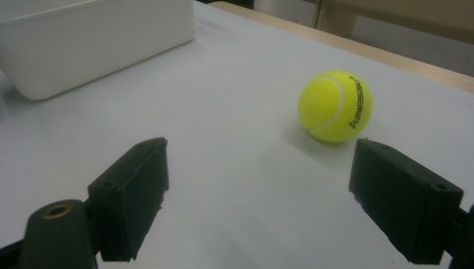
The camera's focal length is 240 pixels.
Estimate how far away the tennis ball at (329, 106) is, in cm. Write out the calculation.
True size: about 6.2 cm
Endpoints: (299, 106), (371, 106)
Size in the image = 371 - 299 = 72 px
Depth = focal length * true size / size in the image = 240 * 6.2 / 72 = 20.7 cm
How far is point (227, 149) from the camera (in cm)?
24.5
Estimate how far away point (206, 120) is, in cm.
27.7
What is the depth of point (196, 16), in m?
0.51
